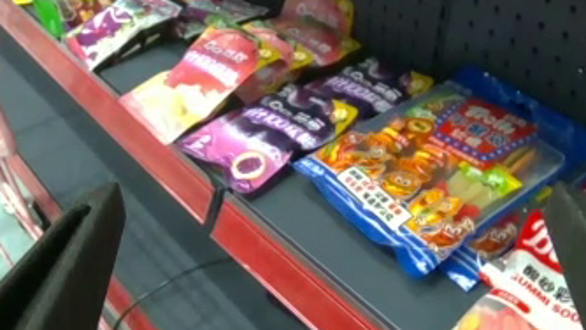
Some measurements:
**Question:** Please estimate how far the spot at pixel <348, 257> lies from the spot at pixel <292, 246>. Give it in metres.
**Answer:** 0.049 metres

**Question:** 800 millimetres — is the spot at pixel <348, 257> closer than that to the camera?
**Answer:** yes

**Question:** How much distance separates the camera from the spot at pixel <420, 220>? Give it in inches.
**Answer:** 17.5 inches

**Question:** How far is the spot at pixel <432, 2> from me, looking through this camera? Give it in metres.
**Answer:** 0.645 metres

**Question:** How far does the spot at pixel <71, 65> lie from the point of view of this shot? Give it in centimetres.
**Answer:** 74.9 centimetres

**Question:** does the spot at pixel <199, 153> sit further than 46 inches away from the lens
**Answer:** no

